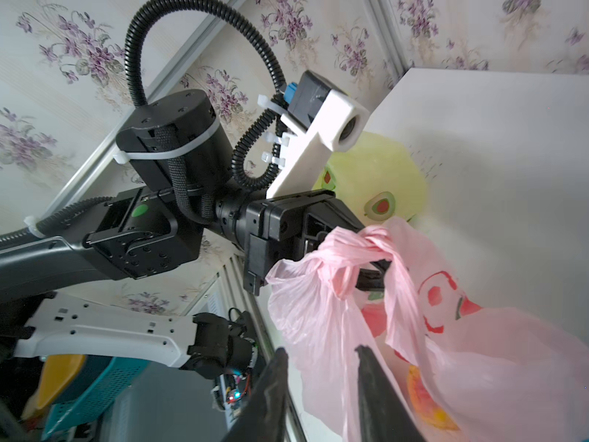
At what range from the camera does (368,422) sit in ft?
0.217

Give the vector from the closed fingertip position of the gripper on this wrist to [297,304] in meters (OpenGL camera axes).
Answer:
(-0.008, 0.003, -0.057)

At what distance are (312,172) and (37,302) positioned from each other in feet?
1.221

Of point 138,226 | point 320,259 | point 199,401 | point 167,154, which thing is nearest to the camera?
point 320,259

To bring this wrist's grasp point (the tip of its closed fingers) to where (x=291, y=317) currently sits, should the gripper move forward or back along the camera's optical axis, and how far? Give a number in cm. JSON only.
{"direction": "forward", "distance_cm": 6.0}

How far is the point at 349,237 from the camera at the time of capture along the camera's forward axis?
122 mm

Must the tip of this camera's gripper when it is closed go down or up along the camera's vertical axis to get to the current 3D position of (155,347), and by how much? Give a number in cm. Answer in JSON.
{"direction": "down", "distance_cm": 12.4}

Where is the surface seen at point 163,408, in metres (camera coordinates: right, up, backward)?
(-0.309, -0.420, -0.632)

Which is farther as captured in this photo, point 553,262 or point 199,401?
point 199,401

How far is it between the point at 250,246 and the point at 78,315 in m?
0.319

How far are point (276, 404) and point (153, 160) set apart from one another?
175 millimetres

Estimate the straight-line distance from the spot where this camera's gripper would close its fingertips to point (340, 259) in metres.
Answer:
0.041

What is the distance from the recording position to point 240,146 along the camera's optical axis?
0.193m

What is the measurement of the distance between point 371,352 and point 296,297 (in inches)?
2.74

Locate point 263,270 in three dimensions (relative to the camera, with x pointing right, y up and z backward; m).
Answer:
(-0.020, -0.031, -0.171)

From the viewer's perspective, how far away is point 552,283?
272 mm

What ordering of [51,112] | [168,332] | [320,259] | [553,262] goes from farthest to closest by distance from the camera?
1. [51,112]
2. [168,332]
3. [553,262]
4. [320,259]

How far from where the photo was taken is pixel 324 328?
144 millimetres

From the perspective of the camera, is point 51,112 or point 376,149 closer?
point 376,149

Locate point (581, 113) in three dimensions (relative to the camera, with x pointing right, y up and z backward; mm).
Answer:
(439, 153, -335)

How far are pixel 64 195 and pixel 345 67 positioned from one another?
2.284 ft

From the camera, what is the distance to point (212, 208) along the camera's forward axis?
0.226 meters

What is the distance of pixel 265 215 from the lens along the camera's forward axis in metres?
0.162

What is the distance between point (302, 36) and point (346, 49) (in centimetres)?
13.0

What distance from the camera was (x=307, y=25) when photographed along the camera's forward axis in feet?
1.935

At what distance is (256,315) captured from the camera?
580 millimetres

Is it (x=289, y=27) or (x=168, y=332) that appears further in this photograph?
(x=289, y=27)
